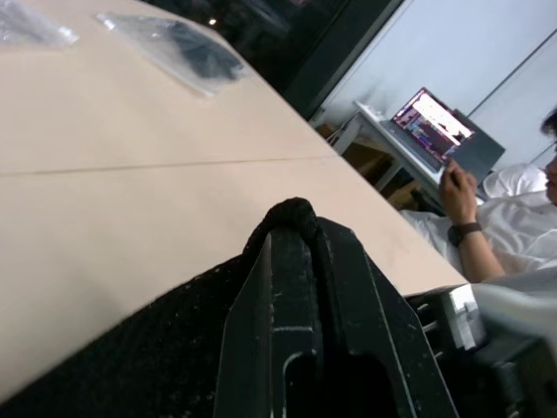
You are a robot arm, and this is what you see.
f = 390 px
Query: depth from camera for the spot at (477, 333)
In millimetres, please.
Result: It's 130 millimetres away.
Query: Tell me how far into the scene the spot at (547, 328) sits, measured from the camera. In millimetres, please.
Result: 125 millimetres.
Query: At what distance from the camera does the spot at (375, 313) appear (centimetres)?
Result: Roughly 6.3 centimetres from the viewpoint.
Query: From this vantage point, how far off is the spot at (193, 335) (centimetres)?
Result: About 7.8 centimetres from the camera.
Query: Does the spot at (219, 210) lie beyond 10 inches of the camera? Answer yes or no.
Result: Yes
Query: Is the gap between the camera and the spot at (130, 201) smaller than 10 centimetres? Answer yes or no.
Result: No
